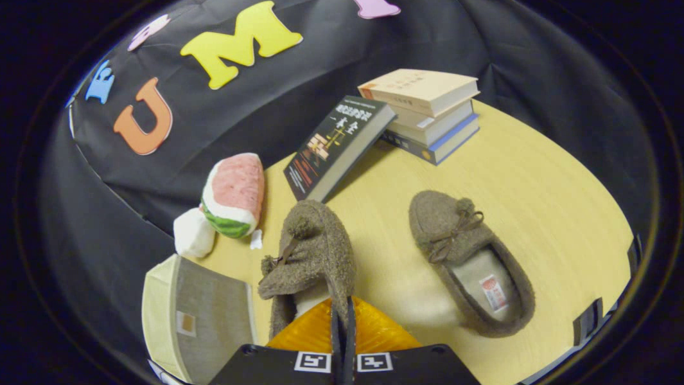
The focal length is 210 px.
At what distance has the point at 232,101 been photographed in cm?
55.5

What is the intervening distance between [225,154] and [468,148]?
0.752 m

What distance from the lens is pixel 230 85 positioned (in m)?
0.516

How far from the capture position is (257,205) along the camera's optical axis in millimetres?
441

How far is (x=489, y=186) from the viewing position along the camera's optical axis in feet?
0.901

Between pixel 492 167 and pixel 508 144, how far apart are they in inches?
3.65

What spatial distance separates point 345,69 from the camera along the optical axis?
22.31 inches

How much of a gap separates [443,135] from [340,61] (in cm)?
46.6

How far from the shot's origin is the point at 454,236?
0.637ft

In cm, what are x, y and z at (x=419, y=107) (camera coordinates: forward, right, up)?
(32.9, 13.8, 18.0)

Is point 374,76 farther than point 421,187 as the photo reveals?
Yes

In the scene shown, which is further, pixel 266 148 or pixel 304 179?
pixel 266 148

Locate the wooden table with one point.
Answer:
(532, 191)

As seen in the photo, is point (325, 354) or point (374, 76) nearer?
point (325, 354)

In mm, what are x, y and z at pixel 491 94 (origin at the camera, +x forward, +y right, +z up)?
(654, 672, 543)

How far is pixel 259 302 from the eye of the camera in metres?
0.312

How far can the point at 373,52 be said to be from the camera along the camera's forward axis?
1.747 feet

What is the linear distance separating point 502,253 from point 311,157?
0.404 metres
